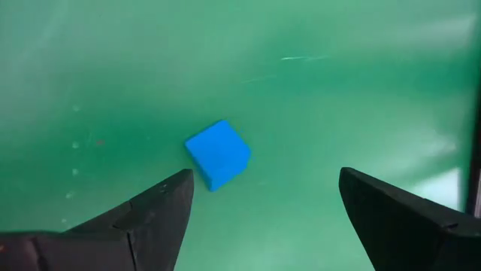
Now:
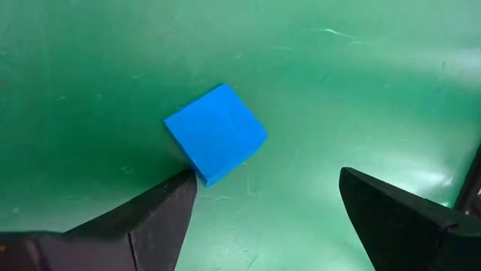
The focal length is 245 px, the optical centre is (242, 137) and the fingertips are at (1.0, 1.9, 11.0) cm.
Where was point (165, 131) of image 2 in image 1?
[185, 149]
